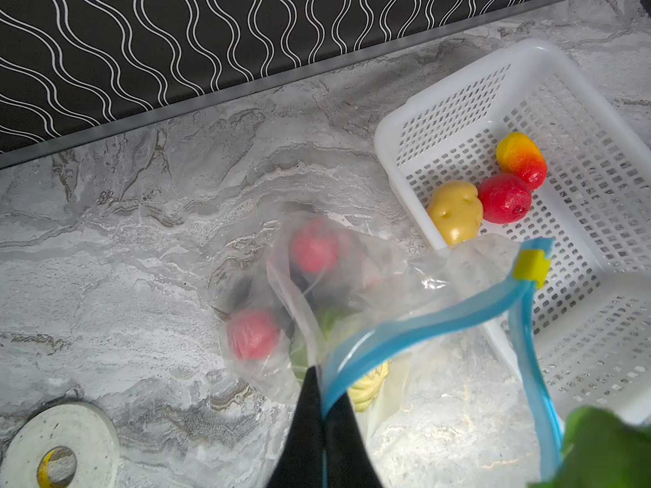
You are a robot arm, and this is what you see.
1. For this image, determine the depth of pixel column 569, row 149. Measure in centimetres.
34 cm.
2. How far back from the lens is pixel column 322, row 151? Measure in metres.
0.40 m.
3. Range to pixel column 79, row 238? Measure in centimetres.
37 cm.
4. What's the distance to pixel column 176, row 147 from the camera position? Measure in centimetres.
39 cm.
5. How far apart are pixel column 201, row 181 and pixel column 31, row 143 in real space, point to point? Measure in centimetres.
28 cm.
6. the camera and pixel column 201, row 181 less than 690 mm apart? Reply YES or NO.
YES.
